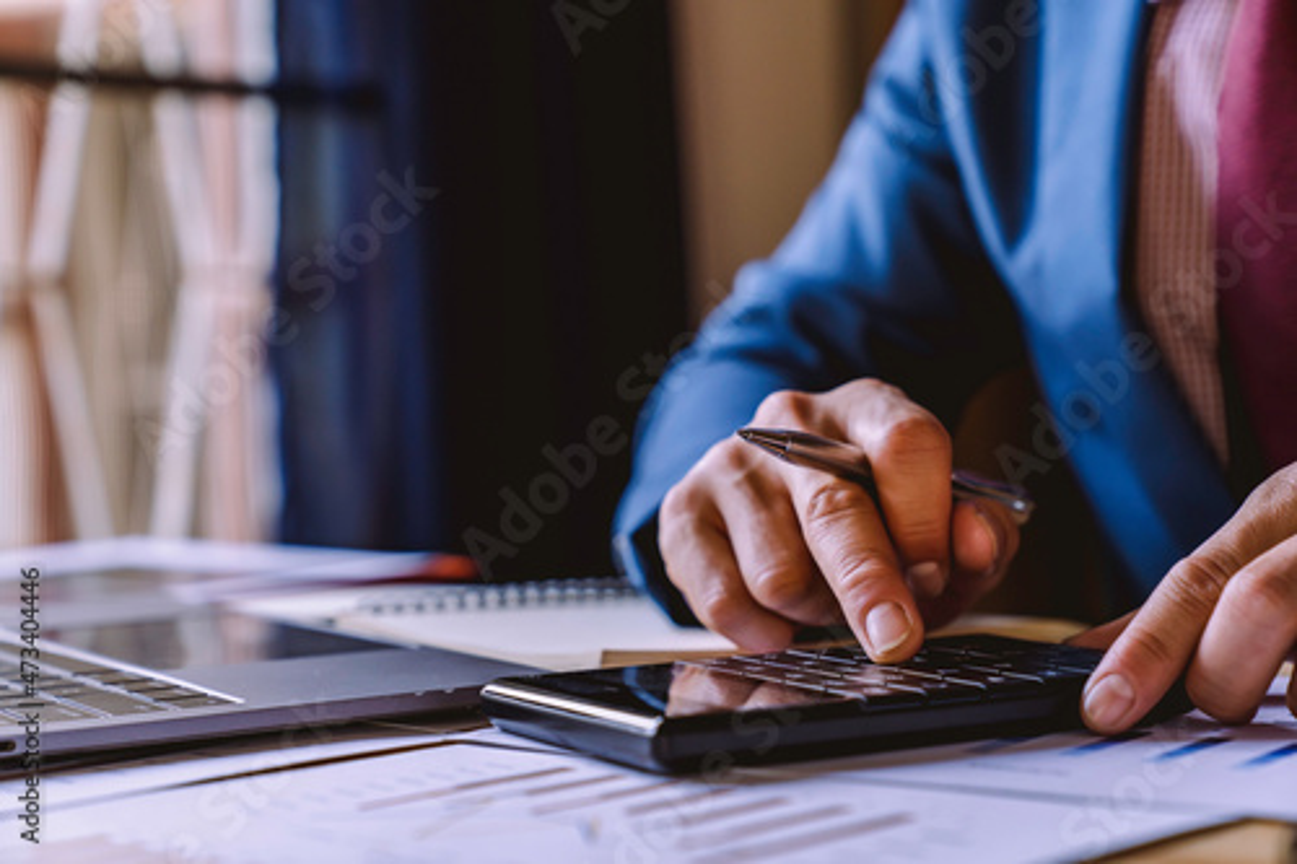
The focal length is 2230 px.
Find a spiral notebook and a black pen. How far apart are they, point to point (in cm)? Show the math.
Spiral notebook: pixel (527, 621), depth ≈ 80.0 cm
Black pen: pixel (865, 473), depth ≈ 67.7 cm
Difference in the image plane ≈ 12.2 cm
Depth difference = 80.0 − 67.7 = 12.3 cm
Distance = √(difference in the image plane² + depth difference²) = √(12.2² + 12.3²) = 17.3 cm
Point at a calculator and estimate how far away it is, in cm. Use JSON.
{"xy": [805, 701], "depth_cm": 54.3}
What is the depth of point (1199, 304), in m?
0.817
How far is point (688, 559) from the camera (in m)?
0.723
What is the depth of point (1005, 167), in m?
0.904
